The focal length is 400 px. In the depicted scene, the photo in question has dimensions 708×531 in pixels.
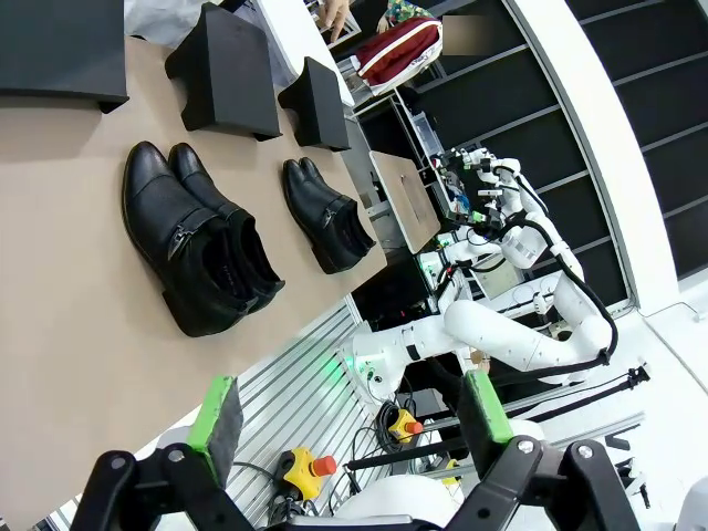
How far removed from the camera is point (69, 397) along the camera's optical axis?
303 millimetres

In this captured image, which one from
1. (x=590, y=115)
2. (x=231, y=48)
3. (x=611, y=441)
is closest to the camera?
(x=231, y=48)

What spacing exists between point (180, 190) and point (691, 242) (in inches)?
208.82

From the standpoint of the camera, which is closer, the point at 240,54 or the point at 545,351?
the point at 240,54

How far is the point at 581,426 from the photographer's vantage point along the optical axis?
2.903 metres

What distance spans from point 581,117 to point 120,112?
4.526 m

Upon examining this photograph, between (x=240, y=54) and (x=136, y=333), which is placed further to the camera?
(x=240, y=54)

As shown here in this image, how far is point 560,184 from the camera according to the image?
162.90 inches

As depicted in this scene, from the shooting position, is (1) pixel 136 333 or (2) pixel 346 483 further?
(2) pixel 346 483

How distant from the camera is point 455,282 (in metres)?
2.657

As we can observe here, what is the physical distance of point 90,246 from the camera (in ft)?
1.261

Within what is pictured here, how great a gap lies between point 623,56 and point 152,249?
16.261ft

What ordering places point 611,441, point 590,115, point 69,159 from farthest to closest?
point 590,115
point 611,441
point 69,159

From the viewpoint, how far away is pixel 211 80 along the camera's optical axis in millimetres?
580

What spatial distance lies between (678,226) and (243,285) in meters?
5.086

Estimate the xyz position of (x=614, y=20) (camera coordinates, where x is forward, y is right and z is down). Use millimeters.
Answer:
(3199, 2955, -2845)

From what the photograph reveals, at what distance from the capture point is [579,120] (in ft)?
12.206

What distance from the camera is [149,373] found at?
40.4 cm

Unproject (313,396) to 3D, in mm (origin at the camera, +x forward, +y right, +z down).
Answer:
(903, -93, 291)

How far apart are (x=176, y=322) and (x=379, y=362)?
715mm

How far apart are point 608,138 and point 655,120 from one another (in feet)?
2.269

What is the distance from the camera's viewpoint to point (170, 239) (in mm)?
433

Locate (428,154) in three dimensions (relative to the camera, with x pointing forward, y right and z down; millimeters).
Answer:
(4438, 864, -1351)
